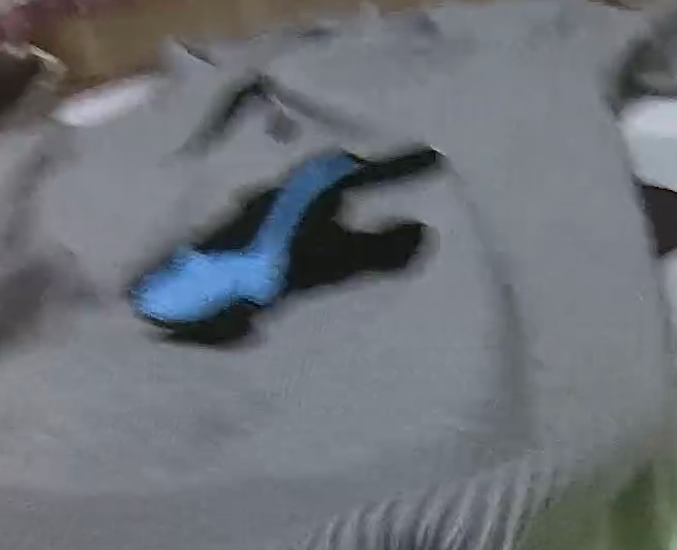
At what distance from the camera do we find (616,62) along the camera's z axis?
52.2 cm

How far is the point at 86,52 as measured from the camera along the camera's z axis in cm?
85.8

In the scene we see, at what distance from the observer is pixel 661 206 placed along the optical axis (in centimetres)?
42.2

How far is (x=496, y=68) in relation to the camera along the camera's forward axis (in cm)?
54.4

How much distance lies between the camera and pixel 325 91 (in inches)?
22.61

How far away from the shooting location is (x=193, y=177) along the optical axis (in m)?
0.537

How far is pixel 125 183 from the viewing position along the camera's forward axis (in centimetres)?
56.6

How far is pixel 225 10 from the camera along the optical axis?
77.5cm
